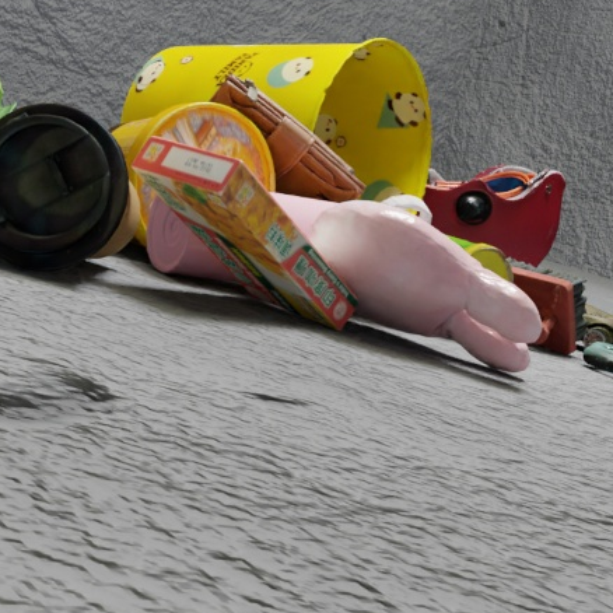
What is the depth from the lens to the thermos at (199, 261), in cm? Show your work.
Opposite edges: (141, 229), (428, 222)
Physical size across the line of sight: about 19.9 cm
Size in pixels = sqrt((428 - 141)^2 + (229 - 222)^2) = 287 px
Focal length: about 1280 px
Distance = focal length * physical size / size in pixels = 1280 * 19.9 / 287 = 88.8 cm
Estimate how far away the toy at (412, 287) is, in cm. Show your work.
Opposite edges: (309, 229), (541, 337)
Physical size across the line of sight: about 16.1 cm
Size in pixels = sqrt((541 - 309)^2 + (337 - 229)^2) = 256 px
Distance = focal length * physical size / size in pixels = 1280 * 16.1 / 256 = 80.5 cm
